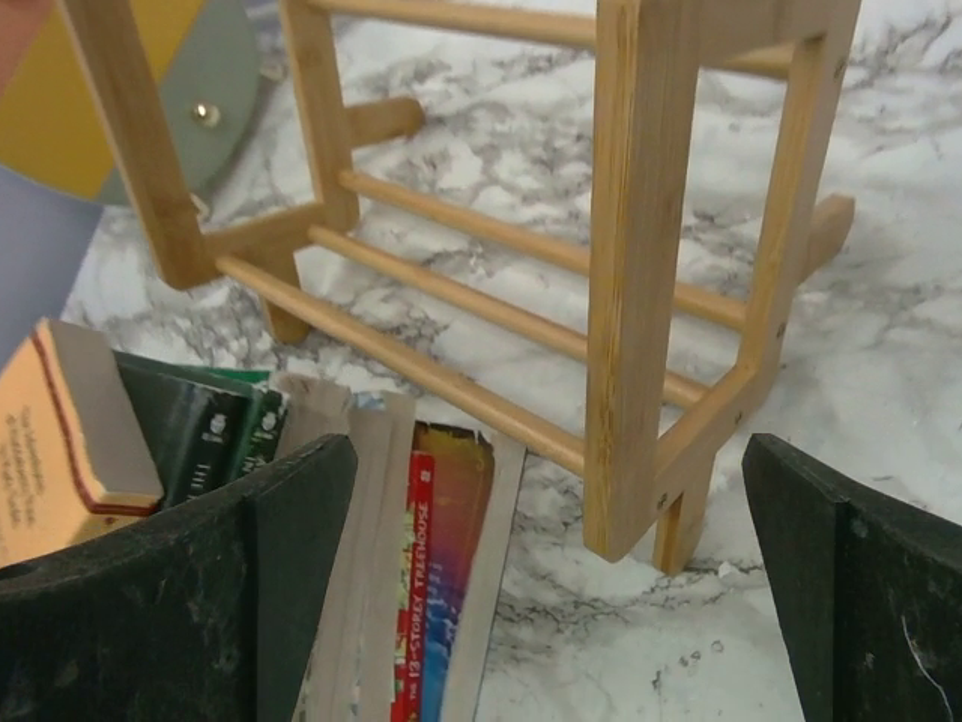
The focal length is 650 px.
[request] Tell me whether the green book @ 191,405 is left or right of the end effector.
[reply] left
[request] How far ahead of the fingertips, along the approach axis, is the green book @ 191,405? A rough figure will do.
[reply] 5 cm
